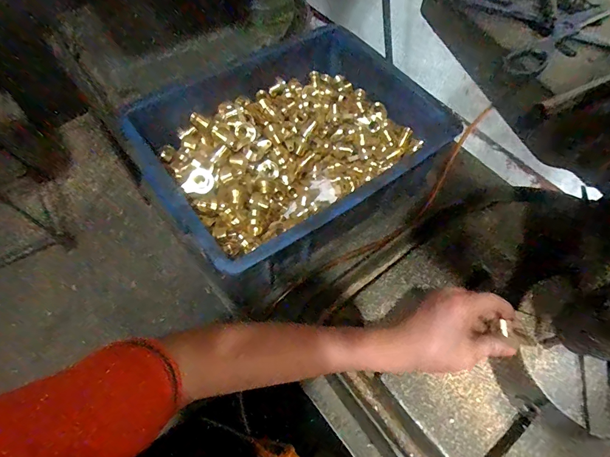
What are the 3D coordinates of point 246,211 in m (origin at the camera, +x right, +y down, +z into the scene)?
(-0.083, -0.024, 0.509)

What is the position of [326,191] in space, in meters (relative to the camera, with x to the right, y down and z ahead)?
(0.036, -0.062, 0.613)

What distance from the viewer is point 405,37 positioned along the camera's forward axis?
52.13 inches

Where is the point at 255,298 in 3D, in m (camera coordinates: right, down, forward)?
(-0.068, 0.094, 0.488)

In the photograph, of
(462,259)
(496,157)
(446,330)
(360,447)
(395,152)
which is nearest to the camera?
(446,330)

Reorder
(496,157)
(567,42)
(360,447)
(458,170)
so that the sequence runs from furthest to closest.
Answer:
(496,157) → (458,170) → (360,447) → (567,42)

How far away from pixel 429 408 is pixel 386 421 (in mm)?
56

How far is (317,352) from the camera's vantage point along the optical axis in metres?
0.35

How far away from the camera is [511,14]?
0.40 metres

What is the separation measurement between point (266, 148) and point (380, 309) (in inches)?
11.56

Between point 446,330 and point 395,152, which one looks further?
point 395,152

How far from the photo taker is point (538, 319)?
14.73 inches

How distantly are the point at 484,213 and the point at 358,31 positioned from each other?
50.03 inches

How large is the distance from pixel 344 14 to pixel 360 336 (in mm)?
1543

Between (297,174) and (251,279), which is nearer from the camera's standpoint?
(251,279)

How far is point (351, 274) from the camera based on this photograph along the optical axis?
0.51 metres

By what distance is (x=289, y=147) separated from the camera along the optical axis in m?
0.58

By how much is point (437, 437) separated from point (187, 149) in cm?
49.4

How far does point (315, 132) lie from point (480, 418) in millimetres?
447

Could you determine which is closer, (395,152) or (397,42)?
(395,152)

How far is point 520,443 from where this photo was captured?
38.9cm

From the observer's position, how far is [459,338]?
0.33 m

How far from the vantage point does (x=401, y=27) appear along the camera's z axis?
130.4 cm
